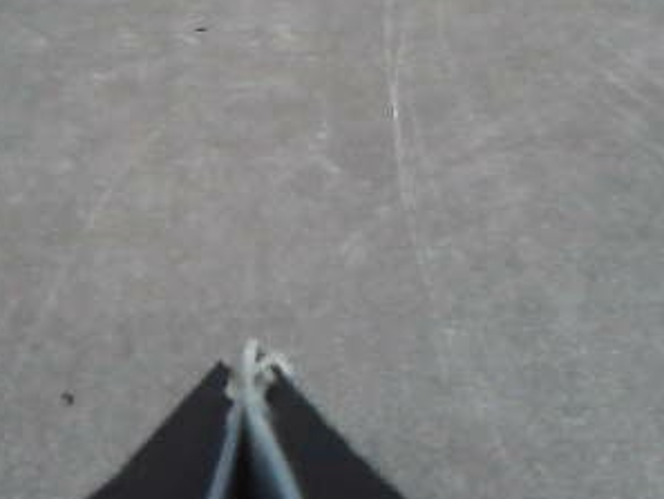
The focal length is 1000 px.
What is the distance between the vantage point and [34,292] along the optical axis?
1.068 ft

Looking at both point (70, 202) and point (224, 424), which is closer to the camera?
point (224, 424)

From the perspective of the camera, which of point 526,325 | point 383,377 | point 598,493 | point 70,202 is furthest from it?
point 70,202

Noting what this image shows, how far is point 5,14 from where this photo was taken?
490mm

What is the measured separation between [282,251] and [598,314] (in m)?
0.107

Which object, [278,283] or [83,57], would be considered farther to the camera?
[83,57]

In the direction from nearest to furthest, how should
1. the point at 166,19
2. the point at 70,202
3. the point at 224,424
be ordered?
1. the point at 224,424
2. the point at 70,202
3. the point at 166,19

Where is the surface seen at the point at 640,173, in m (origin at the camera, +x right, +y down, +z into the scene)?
(0.123, -0.031, 0.415)

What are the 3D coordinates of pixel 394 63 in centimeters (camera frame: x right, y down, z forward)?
(3.0, -8.8, 47.8)

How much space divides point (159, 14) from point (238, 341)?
248 mm

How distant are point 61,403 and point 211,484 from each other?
0.205 meters

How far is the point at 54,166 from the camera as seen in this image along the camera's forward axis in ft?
1.263

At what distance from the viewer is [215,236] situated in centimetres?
35.8

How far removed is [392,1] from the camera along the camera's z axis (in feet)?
1.765

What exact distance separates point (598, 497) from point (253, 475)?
0.191 m

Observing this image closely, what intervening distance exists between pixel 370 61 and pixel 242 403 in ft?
1.250

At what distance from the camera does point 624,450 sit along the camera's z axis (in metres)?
0.294

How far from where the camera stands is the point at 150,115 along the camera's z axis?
1.388 feet

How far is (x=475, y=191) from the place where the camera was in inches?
15.55

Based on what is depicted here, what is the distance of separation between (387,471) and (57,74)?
25.6cm

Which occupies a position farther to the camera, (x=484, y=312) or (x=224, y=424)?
(x=484, y=312)

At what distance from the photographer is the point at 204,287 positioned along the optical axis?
0.335 metres

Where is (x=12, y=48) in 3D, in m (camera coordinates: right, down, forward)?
(-0.151, -0.095, 0.464)
